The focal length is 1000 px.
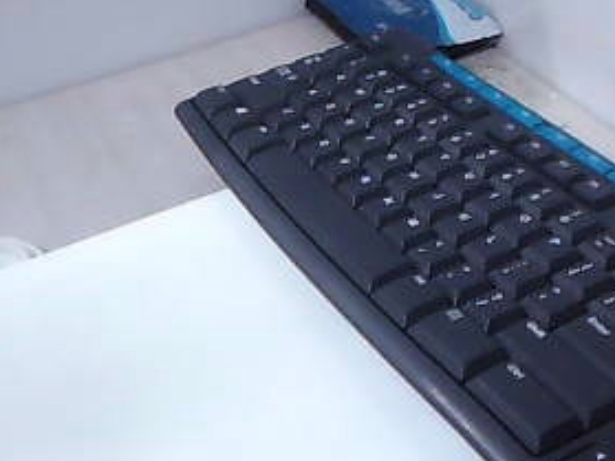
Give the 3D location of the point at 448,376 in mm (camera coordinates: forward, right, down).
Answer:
(352, 49, 51)

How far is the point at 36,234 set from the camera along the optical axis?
22.12 inches

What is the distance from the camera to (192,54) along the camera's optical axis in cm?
72.0

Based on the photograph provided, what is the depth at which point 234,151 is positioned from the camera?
48.3 centimetres

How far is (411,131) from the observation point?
0.479 m

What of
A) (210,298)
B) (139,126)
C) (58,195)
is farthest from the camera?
(139,126)

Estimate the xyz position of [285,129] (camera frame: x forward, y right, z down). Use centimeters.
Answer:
(49.3, -1.1, -5.0)

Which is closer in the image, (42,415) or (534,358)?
(534,358)

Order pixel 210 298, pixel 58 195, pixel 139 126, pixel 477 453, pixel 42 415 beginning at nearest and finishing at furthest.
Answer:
pixel 477 453 → pixel 42 415 → pixel 210 298 → pixel 58 195 → pixel 139 126

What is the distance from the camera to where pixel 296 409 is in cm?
37.6

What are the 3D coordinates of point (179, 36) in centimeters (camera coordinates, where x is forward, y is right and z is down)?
(71.3, -9.2, -13.9)

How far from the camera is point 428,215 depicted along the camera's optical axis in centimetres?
42.3

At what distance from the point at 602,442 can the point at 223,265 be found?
18.8 cm

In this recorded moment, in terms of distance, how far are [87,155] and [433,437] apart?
0.342m

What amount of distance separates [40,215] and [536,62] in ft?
1.075

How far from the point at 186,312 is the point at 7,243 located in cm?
17.7

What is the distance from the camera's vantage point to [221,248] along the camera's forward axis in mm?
457

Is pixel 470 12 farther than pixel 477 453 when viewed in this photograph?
Yes

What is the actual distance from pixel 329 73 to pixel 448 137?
0.093 meters

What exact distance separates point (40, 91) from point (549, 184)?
38.8 cm

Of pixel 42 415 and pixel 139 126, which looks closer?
pixel 42 415

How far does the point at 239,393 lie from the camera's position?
384 millimetres

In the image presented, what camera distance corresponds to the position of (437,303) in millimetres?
379
